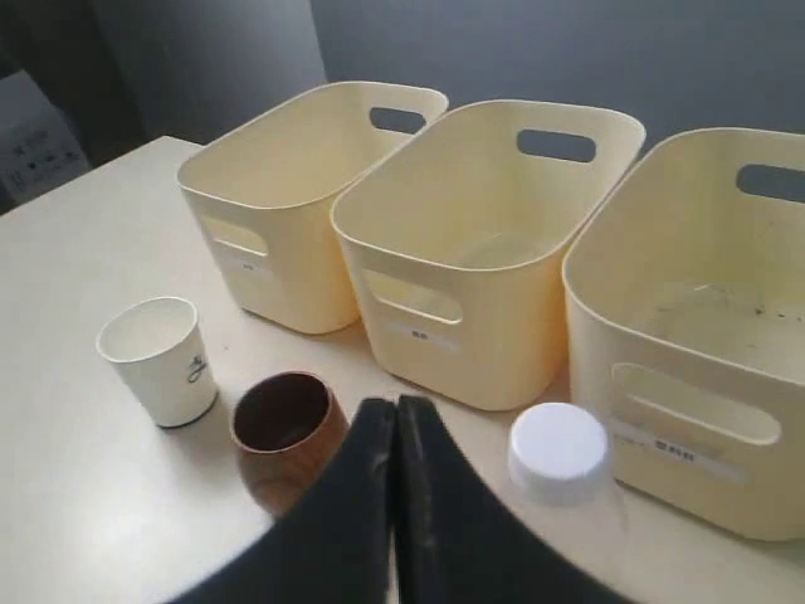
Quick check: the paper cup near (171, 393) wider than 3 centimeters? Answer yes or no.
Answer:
yes
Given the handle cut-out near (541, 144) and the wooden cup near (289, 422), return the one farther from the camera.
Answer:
handle cut-out
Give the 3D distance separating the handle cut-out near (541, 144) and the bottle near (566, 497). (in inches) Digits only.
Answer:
20.0
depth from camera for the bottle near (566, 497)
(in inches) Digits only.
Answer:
9.6
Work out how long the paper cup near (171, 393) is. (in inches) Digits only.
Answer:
4.0
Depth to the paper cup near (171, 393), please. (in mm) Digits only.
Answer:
471
